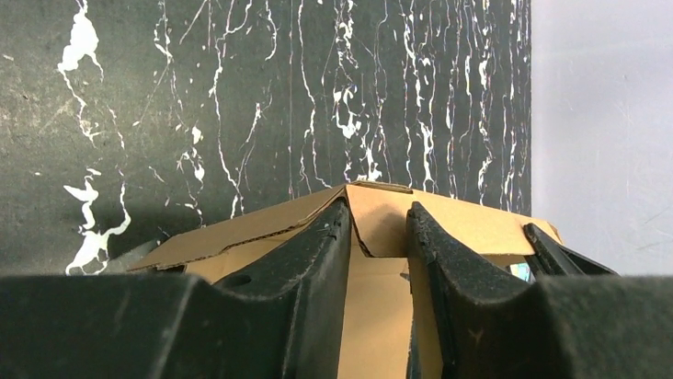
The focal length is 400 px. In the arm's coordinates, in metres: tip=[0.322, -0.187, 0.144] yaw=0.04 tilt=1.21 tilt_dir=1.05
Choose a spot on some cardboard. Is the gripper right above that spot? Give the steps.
Cardboard: pixel (220, 247)
Going straight down, the gripper lands at: (369, 208)
Gap right in the picture ~ -0.017 m
Gap up in the picture ~ -0.019 m
Picture right, in the arm's axes = (cos(yaw), sin(yaw)) = (cos(0.04), sin(0.04)) = (0.999, 0.040)
Picture up, in the arm's axes = (-sin(yaw), cos(yaw)) = (-0.040, 0.999)
Move = gap right * picture right + gap up * picture up = -0.017 * (0.999, 0.040) + (-0.019) * (-0.040, 0.999) = (-0.016, -0.020) m
New position = tip + move = (0.322, -0.187) + (-0.016, -0.020) = (0.306, -0.207) m
Distance to move = sqrt((-0.016)**2 + (-0.020)**2) = 0.026 m
Lined up (within 0.02 m)? 0.026 >= 0.02, so no
